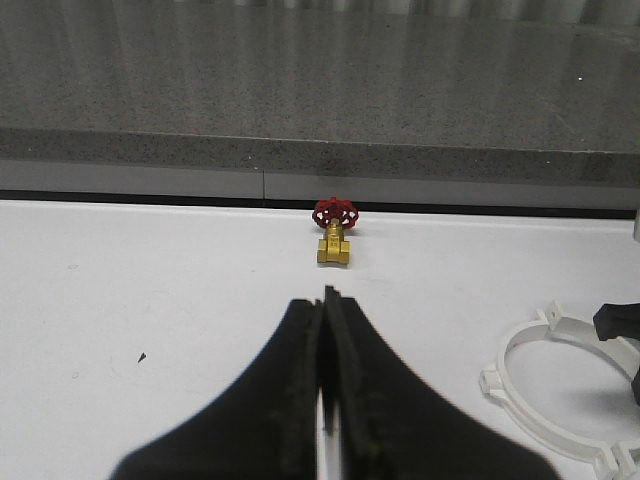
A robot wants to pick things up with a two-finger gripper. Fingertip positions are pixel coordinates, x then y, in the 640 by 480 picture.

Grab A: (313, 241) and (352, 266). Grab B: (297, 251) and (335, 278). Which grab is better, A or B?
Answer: A

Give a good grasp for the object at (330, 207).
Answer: [[314, 236], [354, 240]]

